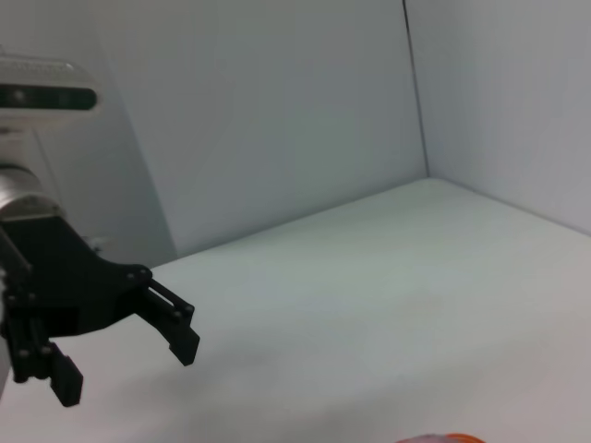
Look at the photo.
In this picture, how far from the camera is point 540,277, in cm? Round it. 56 cm.
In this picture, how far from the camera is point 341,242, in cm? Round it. 76 cm.
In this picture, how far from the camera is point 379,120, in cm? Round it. 90 cm.
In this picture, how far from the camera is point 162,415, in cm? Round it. 51 cm.
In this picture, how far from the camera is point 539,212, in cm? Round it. 69 cm.
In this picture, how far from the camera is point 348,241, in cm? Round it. 75 cm.
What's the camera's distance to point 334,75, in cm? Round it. 86 cm.
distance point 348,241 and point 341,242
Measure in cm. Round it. 1 cm.
